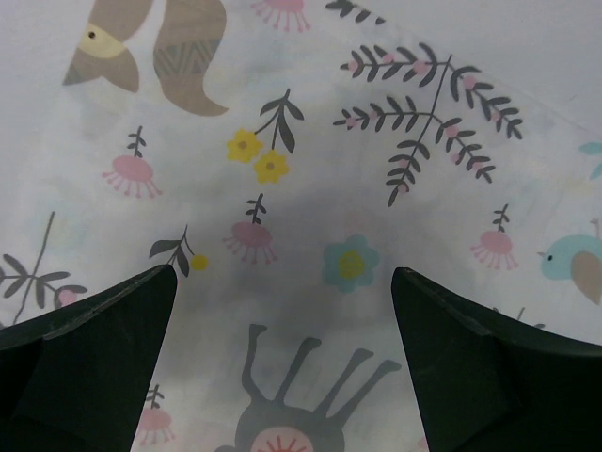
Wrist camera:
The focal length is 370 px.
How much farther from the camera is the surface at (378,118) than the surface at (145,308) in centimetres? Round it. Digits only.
5
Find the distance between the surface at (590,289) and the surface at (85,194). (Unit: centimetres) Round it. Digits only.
25
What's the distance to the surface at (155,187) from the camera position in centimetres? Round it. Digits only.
17
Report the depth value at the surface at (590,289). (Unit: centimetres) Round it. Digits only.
19
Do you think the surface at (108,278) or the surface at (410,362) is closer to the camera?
surface at (410,362)
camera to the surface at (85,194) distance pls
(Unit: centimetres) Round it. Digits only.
16
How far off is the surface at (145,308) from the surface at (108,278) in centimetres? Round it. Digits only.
6
